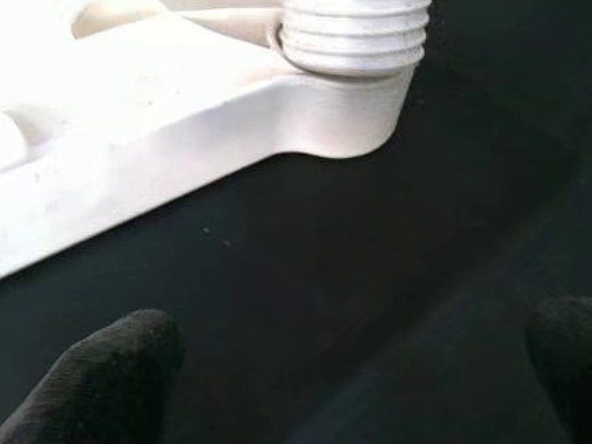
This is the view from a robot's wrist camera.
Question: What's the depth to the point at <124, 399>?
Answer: around 7.6 centimetres

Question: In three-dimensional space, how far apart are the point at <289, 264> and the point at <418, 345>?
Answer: around 5.2 centimetres

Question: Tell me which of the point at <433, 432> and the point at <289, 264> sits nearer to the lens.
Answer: the point at <433, 432>

